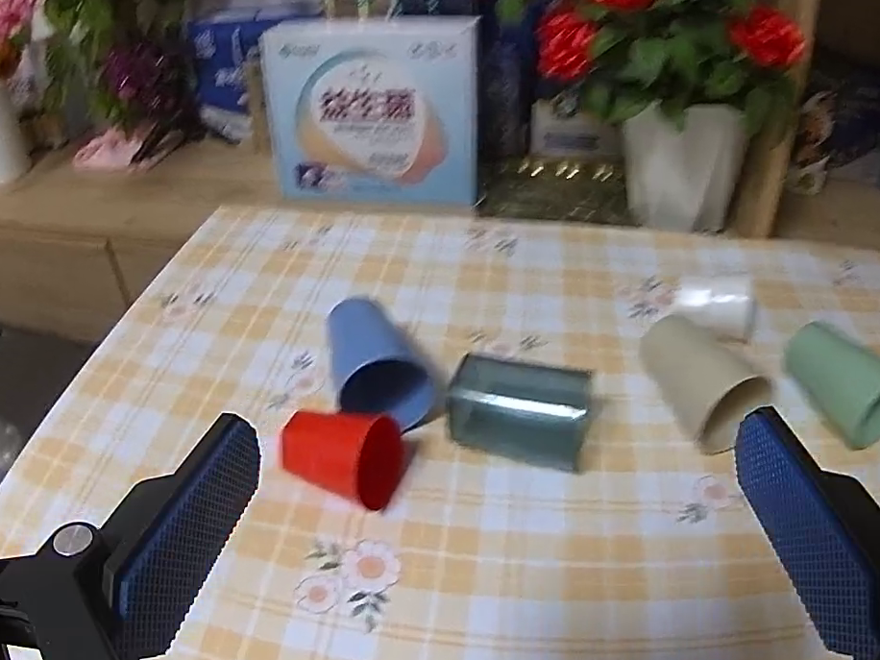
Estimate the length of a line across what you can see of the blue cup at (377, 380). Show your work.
Real size ≈ 10.9 cm
Endpoints: (330, 313), (411, 428)
Size in the image = √((411 - 330)² + (428 - 313)²) = 141 px
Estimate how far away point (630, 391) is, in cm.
46.2
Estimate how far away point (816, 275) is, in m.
0.61
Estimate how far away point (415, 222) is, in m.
0.69
